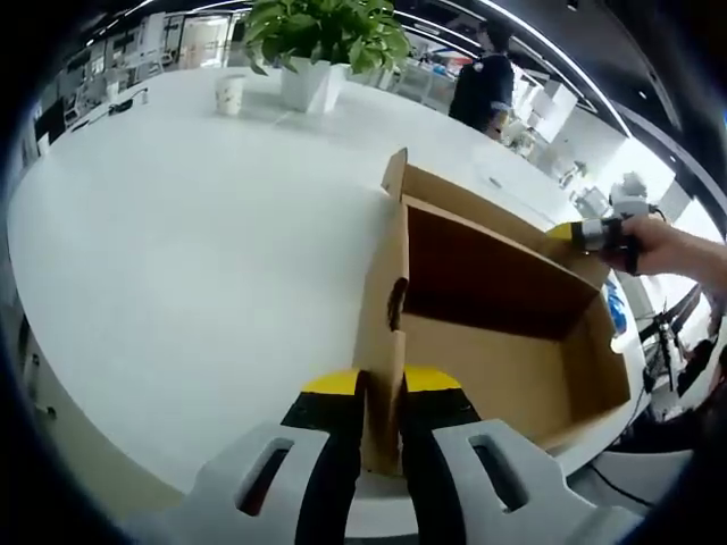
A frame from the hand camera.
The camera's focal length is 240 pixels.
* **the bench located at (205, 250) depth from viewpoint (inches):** 7.1
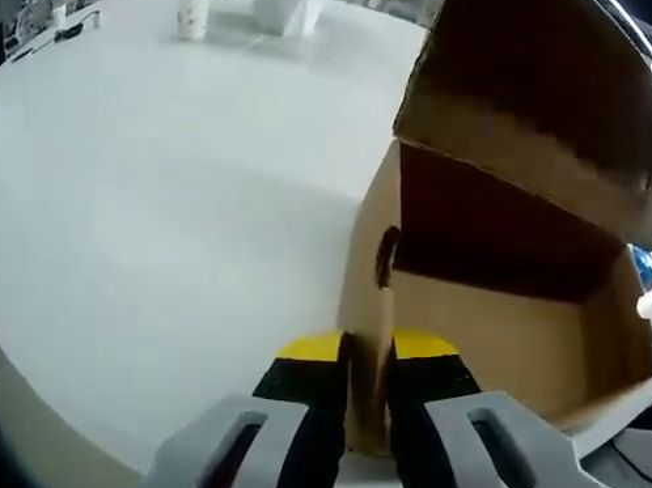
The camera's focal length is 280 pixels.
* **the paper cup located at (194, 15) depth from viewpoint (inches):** 12.0
